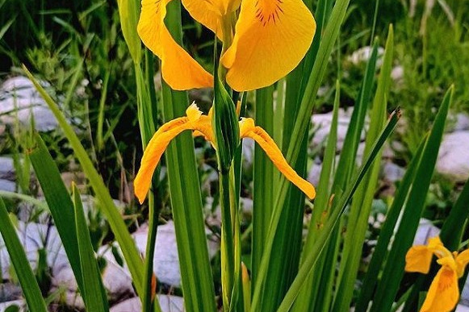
### Say which is more distant from the camera: the open yellow bloom at <207, 132> or the long sword-shaped leaf at <58, 204>. Tell me briefly.
Looks like the long sword-shaped leaf.

